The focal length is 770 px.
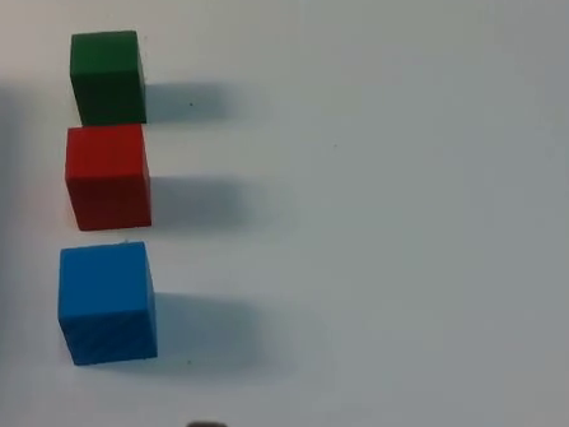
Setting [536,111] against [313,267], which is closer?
[313,267]

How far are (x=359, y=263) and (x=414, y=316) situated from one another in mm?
53

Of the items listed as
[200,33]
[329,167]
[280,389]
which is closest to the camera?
[280,389]

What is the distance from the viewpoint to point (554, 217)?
53.7 centimetres

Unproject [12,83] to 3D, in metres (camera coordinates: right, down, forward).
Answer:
(-0.217, -0.103, 0.624)

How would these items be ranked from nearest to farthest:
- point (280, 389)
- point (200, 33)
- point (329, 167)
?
point (280, 389) → point (329, 167) → point (200, 33)

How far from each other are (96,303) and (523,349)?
0.818ft

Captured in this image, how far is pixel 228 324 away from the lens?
0.468 m

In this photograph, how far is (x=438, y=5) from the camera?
71.4 centimetres

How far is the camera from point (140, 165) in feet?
1.624

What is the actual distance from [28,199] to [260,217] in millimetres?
162

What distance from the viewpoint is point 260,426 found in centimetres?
42.0

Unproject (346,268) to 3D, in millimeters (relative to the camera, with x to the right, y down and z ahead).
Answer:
(40, 35, 501)

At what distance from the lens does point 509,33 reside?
0.686 metres

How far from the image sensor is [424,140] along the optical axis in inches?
23.25

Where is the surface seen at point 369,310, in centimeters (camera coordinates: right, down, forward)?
(5.3, 6.0, 47.8)

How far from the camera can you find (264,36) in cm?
68.1

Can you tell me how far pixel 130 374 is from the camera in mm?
442

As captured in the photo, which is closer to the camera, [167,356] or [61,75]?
[167,356]

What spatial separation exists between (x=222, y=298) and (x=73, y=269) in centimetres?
9.8

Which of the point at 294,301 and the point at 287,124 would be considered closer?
the point at 294,301

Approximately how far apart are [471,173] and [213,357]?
23.8 centimetres

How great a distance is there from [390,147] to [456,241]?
0.101 metres
